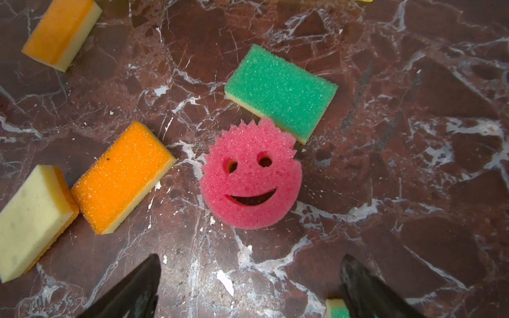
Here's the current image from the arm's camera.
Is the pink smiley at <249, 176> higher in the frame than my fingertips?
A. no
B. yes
B
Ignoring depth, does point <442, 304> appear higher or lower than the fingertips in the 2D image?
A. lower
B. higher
A
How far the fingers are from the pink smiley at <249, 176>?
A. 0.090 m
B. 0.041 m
A
